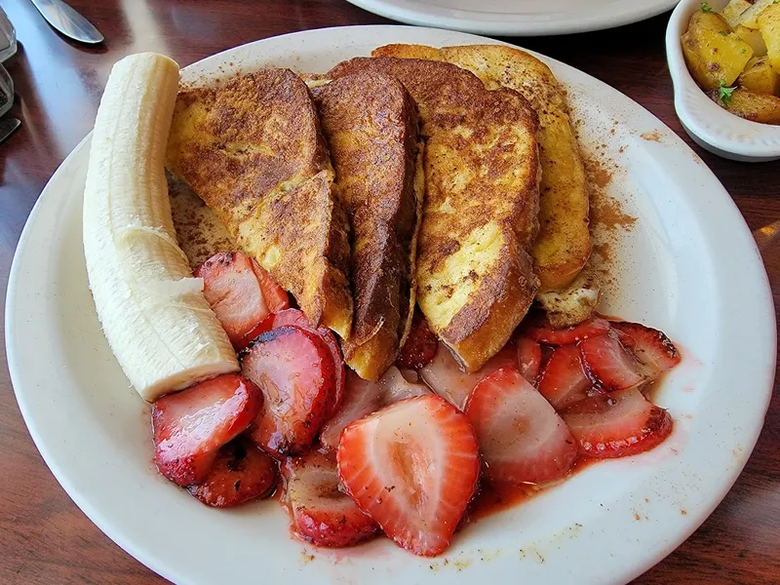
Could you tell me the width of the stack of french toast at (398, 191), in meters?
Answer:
about 0.151 m
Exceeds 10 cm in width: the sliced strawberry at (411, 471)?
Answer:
no
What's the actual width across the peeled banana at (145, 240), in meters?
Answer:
about 0.031 m
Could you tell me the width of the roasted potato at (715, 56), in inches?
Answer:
about 1.0 in
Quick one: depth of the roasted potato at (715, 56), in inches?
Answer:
about 14.5 in
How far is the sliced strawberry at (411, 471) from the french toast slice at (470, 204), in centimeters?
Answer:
about 10.2 cm
